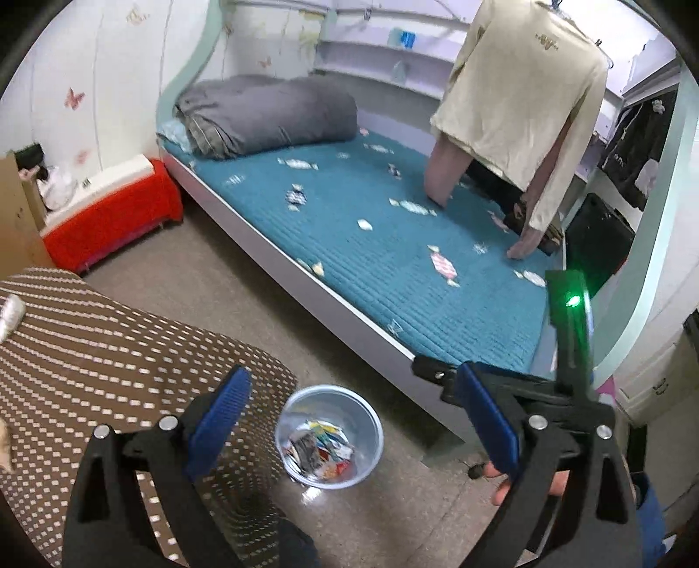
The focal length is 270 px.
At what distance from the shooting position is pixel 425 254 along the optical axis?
736mm

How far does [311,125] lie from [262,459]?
1.30m

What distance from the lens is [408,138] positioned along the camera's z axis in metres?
1.46

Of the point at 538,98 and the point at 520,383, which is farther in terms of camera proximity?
the point at 538,98

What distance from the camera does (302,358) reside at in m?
0.92

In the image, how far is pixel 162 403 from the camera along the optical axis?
128mm

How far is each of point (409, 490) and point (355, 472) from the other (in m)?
0.24

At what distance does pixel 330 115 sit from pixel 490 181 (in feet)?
2.77

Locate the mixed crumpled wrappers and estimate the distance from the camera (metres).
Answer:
(321,450), 0.659 metres

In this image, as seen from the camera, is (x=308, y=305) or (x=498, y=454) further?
(x=308, y=305)

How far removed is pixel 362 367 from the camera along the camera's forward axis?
3.086ft

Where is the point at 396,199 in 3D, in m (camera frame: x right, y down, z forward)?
(0.166, -0.341, 0.940)

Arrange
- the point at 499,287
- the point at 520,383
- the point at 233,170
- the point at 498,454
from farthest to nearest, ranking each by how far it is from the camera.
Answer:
the point at 233,170 > the point at 499,287 > the point at 520,383 > the point at 498,454

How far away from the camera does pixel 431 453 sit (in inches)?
29.88

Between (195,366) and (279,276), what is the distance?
22.66 inches

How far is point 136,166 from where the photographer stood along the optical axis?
907mm

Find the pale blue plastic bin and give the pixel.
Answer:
(290,419)

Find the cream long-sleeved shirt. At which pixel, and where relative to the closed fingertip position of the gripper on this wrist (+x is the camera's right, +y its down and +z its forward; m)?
(519, 91), offset (0.433, -0.550, 0.311)

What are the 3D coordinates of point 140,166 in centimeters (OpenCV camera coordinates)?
(-103.5, -61.5, 90.9)

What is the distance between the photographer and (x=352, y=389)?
2.885ft
